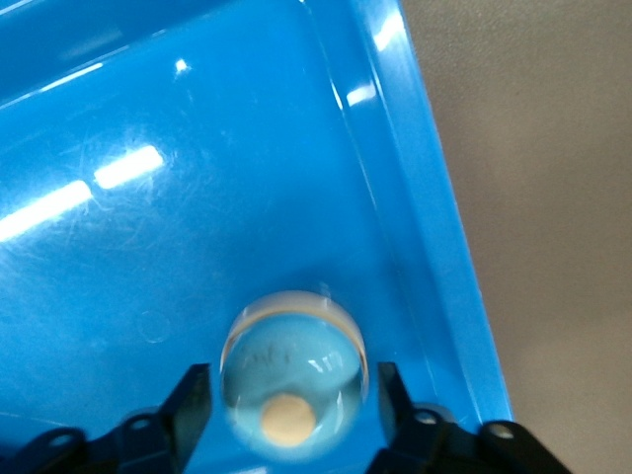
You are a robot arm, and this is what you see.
- Which one is deeper in the image, the spot at (79, 266) or the point at (293, 369)?
- The spot at (79, 266) is further.
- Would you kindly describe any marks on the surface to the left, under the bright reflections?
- The shiny blue surface has fine, light scratches and scuffs there.
- Estimate the distance that separates the point at (293, 369) and the spot at (267, 145).
- 8.7 centimetres or so.
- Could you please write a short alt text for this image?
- A round, clear object with a pale disc is seen between two black gripper fingers over a glossy blue tray.
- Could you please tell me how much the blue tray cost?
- I'm sorry, but the photo doesn't show what the tray cost, so I can't tell.
